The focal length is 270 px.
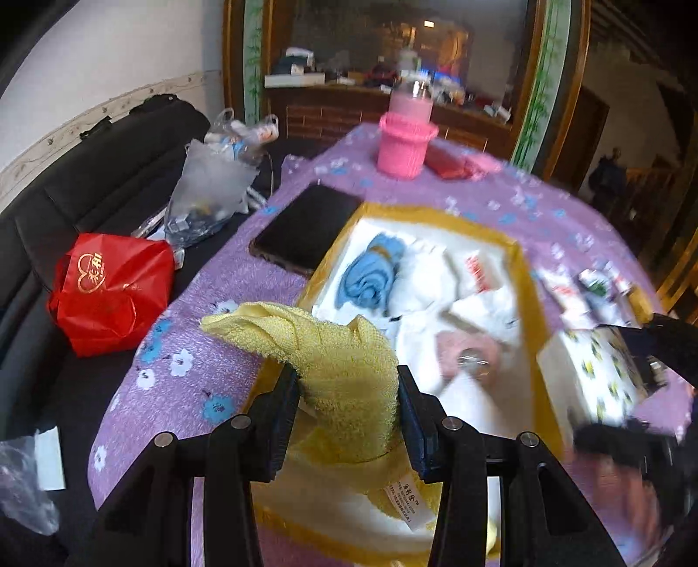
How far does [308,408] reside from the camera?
107 mm

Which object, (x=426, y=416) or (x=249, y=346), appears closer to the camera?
(x=426, y=416)

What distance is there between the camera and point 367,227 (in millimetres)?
280

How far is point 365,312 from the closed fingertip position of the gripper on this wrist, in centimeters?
8.0

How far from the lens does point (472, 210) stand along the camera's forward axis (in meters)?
0.367

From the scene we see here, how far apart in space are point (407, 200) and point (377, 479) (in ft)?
1.138

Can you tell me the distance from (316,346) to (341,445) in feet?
0.149

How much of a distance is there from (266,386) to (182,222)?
781 mm

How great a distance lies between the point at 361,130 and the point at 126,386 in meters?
0.686

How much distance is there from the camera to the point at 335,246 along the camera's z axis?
0.221 m

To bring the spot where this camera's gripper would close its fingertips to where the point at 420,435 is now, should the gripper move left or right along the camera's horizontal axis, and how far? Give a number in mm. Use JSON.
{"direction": "right", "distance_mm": 24}

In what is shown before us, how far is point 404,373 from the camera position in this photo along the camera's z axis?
0.110 metres

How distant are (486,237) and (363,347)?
0.226 m

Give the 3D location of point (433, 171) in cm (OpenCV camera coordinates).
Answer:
(16.4, -24.2, 43.9)

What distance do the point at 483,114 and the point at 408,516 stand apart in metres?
1.364

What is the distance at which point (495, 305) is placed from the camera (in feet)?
0.649

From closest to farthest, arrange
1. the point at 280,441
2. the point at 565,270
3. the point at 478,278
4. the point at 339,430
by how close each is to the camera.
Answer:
the point at 280,441 < the point at 339,430 < the point at 478,278 < the point at 565,270

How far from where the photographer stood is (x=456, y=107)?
875mm

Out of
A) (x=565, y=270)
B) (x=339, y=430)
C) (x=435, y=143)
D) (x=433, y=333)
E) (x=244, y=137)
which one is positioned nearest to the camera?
(x=339, y=430)

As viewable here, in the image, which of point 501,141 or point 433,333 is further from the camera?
point 501,141

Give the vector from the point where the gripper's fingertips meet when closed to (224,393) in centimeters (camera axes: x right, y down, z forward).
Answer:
(-8.3, 2.9, 3.3)

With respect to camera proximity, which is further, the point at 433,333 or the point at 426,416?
the point at 433,333

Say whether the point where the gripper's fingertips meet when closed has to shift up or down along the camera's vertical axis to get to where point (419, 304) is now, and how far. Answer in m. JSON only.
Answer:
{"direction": "up", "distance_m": 0.032}

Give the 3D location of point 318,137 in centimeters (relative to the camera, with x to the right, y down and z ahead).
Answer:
(-13.0, -79.4, 112.7)

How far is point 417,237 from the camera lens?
275mm

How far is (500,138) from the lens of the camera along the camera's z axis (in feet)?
2.987

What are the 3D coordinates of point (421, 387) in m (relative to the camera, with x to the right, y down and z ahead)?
(0.050, 0.057, 0.167)
